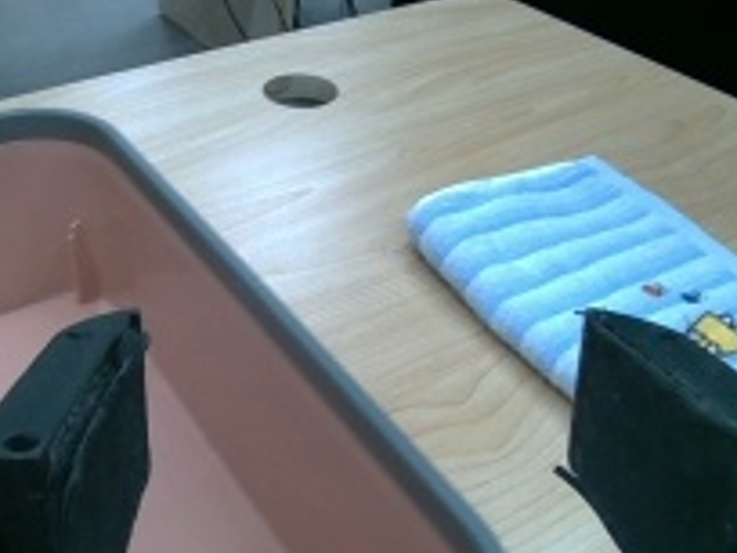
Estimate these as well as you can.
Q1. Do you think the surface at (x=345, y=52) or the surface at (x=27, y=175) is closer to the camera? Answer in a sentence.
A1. Between the surface at (x=27, y=175) and the surface at (x=345, y=52), the nearer to the camera turns out to be the surface at (x=27, y=175).

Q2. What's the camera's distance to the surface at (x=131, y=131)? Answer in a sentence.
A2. From where the picture was taken, the surface at (x=131, y=131) is about 462 millimetres away.

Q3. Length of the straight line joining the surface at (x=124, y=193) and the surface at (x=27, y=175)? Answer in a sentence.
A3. The actual distance between the surface at (x=124, y=193) and the surface at (x=27, y=175) is close to 47 millimetres.

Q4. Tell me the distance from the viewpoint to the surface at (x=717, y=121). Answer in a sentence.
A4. The estimated depth of the surface at (x=717, y=121) from the camera is 531 millimetres.

